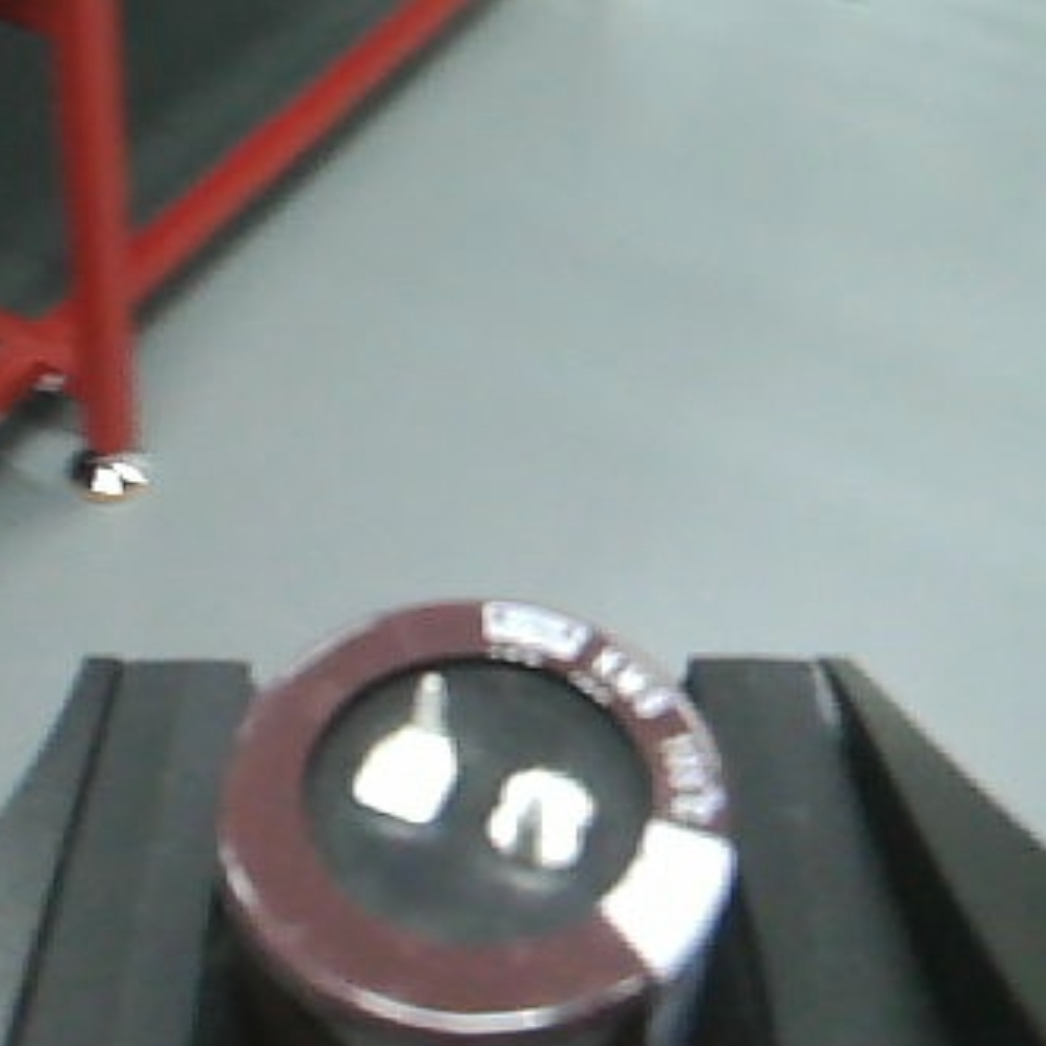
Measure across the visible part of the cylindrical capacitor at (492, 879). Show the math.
Real span ~ 3.3 cm
Edge pixels: (225, 879), (729, 879)
Span in the image = 729 - 225 = 504 px
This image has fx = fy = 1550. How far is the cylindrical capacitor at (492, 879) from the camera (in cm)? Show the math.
Distance = focal length * real span / span in the image = 1550 * 3.3 / 504 = 10.1 cm
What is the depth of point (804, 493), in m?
1.702
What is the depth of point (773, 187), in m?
2.135
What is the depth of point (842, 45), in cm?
244.4
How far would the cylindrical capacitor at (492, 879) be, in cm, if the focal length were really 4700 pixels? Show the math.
Distance = focal length * real span / span in the image = 4700 * 3.3 / 504 = 30.8 cm
